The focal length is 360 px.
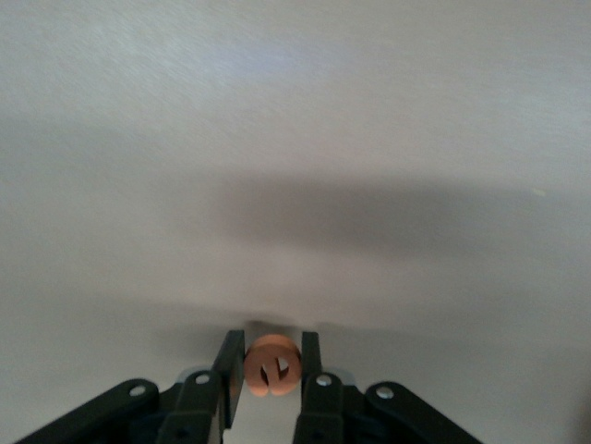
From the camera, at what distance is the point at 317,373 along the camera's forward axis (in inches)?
4.80

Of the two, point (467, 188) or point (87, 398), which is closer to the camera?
point (467, 188)

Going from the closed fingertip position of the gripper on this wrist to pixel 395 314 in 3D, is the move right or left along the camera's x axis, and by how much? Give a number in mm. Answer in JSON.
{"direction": "right", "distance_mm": 58}

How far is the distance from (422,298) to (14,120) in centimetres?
19.8

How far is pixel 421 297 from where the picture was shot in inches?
6.73

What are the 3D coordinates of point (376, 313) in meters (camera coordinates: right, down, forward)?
(0.038, 0.043, 0.173)

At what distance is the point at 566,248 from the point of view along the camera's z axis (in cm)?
16.5

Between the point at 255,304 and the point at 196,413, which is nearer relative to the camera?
the point at 196,413

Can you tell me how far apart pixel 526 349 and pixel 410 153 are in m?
0.117

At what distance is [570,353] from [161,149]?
22.1cm

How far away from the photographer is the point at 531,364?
180 millimetres

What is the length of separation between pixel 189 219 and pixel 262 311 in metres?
0.055

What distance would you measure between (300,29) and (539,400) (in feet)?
0.709

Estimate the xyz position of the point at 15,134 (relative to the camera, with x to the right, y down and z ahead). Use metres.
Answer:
(-0.122, -0.038, 0.152)

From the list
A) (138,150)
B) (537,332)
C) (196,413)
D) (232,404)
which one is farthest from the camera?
(537,332)

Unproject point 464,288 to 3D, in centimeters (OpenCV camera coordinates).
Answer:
(7.9, 3.1, 17.0)

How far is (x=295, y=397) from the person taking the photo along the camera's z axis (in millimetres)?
185

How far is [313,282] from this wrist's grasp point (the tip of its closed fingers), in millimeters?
37

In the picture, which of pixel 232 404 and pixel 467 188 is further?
pixel 467 188

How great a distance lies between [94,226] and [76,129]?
0.043 metres

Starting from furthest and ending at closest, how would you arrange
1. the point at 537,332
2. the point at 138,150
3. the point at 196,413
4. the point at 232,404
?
the point at 537,332 → the point at 138,150 → the point at 232,404 → the point at 196,413

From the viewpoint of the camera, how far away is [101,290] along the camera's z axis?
170mm

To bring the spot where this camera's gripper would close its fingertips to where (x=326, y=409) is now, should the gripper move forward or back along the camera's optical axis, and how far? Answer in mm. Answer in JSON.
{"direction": "back", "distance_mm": 62}

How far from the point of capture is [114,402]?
0.344 ft

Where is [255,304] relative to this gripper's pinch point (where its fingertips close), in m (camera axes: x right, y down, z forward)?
(-0.010, -0.021, 0.008)

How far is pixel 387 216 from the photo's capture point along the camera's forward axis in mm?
161

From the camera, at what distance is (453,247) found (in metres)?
0.165
